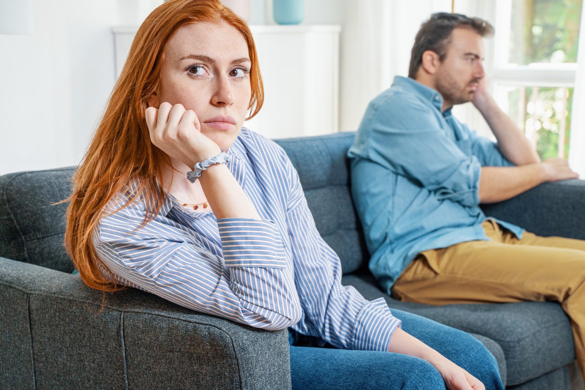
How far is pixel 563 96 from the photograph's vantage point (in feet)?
10.1

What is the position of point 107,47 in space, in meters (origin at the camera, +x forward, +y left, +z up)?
(2.74, 0.90, 0.72)

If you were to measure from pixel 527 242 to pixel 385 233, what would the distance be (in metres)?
0.53

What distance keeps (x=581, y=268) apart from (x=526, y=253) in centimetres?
16

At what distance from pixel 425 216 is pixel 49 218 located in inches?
45.4

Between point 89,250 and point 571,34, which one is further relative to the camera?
point 571,34

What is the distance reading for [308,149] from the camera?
1.86 meters

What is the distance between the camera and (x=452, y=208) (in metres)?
1.92

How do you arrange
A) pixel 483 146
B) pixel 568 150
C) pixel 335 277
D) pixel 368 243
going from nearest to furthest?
1. pixel 335 277
2. pixel 368 243
3. pixel 483 146
4. pixel 568 150

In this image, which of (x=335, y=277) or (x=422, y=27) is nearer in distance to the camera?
(x=335, y=277)

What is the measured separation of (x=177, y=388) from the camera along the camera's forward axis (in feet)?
2.85

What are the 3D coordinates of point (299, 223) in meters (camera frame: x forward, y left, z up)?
(1.18, -0.01, -0.06)

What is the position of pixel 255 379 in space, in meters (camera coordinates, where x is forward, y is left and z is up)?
(0.84, 0.06, -0.27)

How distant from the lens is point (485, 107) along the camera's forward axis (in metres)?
2.30

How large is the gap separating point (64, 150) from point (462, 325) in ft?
6.50

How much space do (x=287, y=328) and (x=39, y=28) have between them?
2036mm

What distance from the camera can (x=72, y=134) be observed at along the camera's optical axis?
2664 millimetres

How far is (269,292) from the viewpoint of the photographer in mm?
895

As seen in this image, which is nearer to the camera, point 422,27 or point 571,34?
point 422,27

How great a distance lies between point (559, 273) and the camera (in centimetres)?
163

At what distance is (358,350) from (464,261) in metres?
0.78

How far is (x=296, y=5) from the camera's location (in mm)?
3250

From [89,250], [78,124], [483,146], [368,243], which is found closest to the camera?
[89,250]
